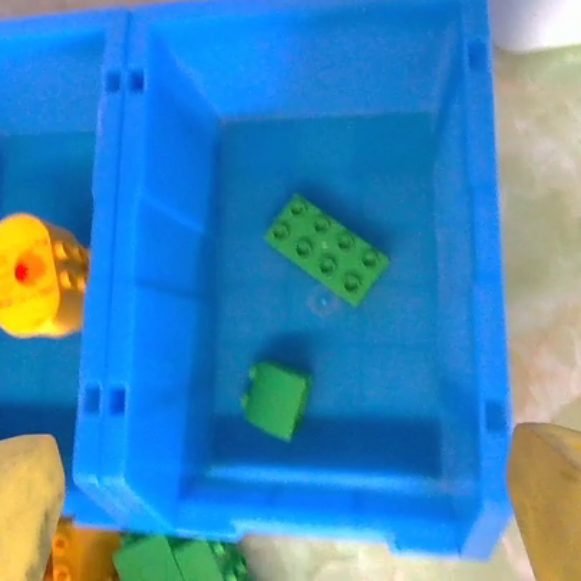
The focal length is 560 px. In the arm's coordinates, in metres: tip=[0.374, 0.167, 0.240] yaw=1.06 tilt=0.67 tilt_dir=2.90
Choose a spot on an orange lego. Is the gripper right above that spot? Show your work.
Orange lego: at (35, 258)
Going straight down, the gripper lands at: (366, 384)
Error right in the image ≈ -0.160 m
Error up in the image ≈ 0.067 m
Image right, in the arm's axes = (cos(yaw), sin(yaw)) = (cos(1.06), sin(1.06)) = (0.489, 0.872)
Image up, in the arm's axes = (-sin(yaw), cos(yaw)) = (-0.872, 0.489)
Move = error right × image right + error up × image up = -0.160 × (0.489, 0.872) + 0.067 × (-0.872, 0.489) = (-0.137, -0.107) m
Target = tip + move = (0.374, 0.167) + (-0.137, -0.107) = (0.237, 0.060) m
Distance to move = √((-0.137)² + (-0.107)²) = 0.174 m
Lined up (within 0.02 m)? 0.174 ≥ 0.02, so no
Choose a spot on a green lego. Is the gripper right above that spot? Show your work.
Green lego: at (306, 235)
Going straight down, the gripper lands at: (366, 384)
Error right in the image ≈ -0.027 m
Error up in the image ≈ 0.081 m
Image right, in the arm's axes = (cos(yaw), sin(yaw)) = (cos(1.06), sin(1.06)) = (0.489, 0.872)
Image up, in the arm's axes = (-sin(yaw), cos(yaw)) = (-0.872, 0.489)
Move = error right × image right + error up × image up = -0.027 × (0.489, 0.872) + 0.081 × (-0.872, 0.489) = (-0.084, 0.016) m
Target = tip + move = (0.374, 0.167) + (-0.084, 0.016) = (0.290, 0.183) m
Distance to move = √((-0.084)² + 0.016²) = 0.086 m
Lined up (within 0.02 m)? 0.086 ≥ 0.02, so no
